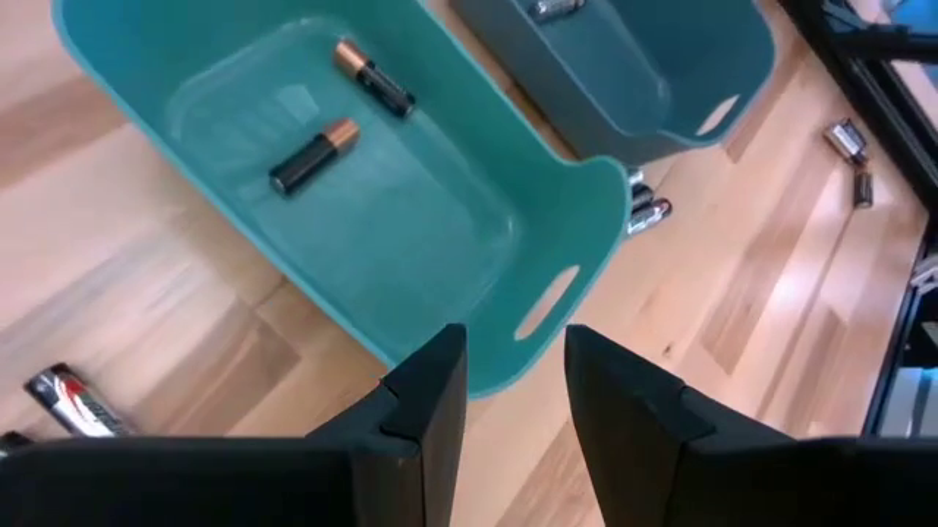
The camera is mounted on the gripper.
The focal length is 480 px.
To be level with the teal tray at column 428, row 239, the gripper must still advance 15 cm.
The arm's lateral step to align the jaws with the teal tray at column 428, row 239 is 3 cm left.
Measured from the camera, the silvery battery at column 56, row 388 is 17 cm away.
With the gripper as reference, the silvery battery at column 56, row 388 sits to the left.
